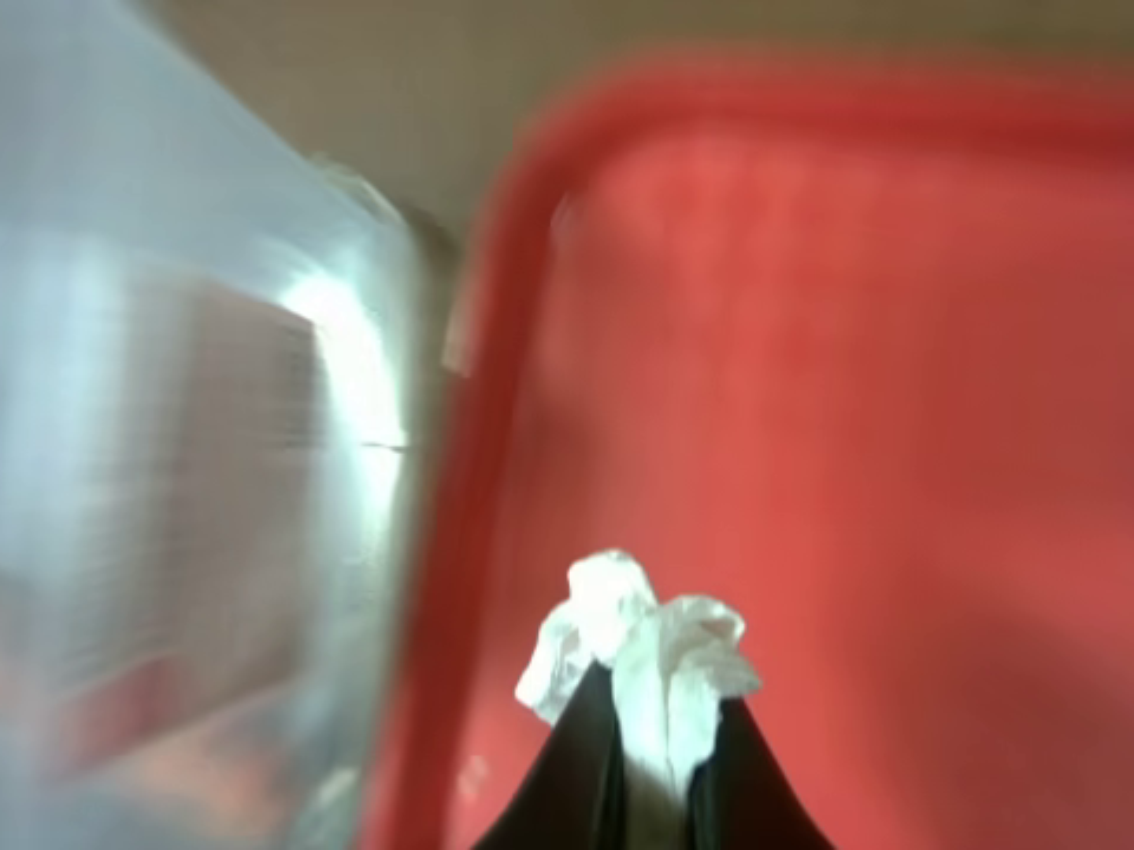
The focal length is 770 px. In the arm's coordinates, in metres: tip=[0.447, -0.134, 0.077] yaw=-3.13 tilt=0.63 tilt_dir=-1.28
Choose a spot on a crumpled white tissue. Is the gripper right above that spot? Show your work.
Crumpled white tissue: pixel (643, 624)
Where the gripper would land: (729, 626)
Gap right in the picture ~ 0.000 m
Gap up in the picture ~ 0.009 m
Picture right, in the arm's axes = (cos(yaw), sin(yaw)) = (cos(-3.13), sin(-3.13)) = (-1.000, -0.012)
Picture up, in the arm's axes = (-sin(yaw), cos(yaw)) = (0.012, -1.000)
Move = gap right * picture right + gap up * picture up = 0.000 * (-1.000, -0.012) + 0.009 * (0.012, -1.000) = (0.000, -0.009) m
Target = tip + move = (0.447, -0.134) + (0.000, -0.009) = (0.447, -0.143) m
Length of the move = sqrt(0.000**2 + (-0.009)**2) = 0.009 m
Lined up (within 0.02 m)? 0.009 < 0.02, so yes
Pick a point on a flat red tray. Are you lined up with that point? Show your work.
Flat red tray: pixel (972, 355)
Where the gripper would land: (729, 626)
Gap right in the picture ~ 0.055 m
Gap up in the picture ~ 0.060 m
Picture right, in the arm's axes = (cos(yaw), sin(yaw)) = (cos(-3.13), sin(-3.13)) = (-1.000, -0.012)
Picture up, in the arm's axes = (-sin(yaw), cos(yaw)) = (0.012, -1.000)
Move = gap right * picture right + gap up * picture up = 0.055 * (-1.000, -0.012) + 0.060 * (0.012, -1.000) = (-0.054, -0.061) m
Target = tip + move = (0.447, -0.134) + (-0.054, -0.061) = (0.393, -0.195) m
Length of the move = sqrt((-0.054)**2 + (-0.061)**2) = 0.081 m
Lined up (within 0.02 m)? 0.081 >= 0.02, so no
